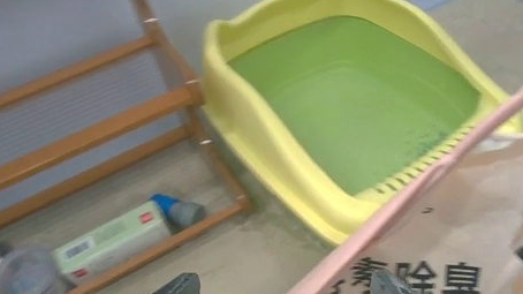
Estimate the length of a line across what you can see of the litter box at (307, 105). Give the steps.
Actual span ≈ 27.0 cm
Endpoints: (244, 163), (416, 8)
Span in pixels = √((416 − 244)² + (163 − 8)²) = 232 px
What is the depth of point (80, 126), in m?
0.525
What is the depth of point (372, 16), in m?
0.598
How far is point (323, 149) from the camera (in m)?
0.588
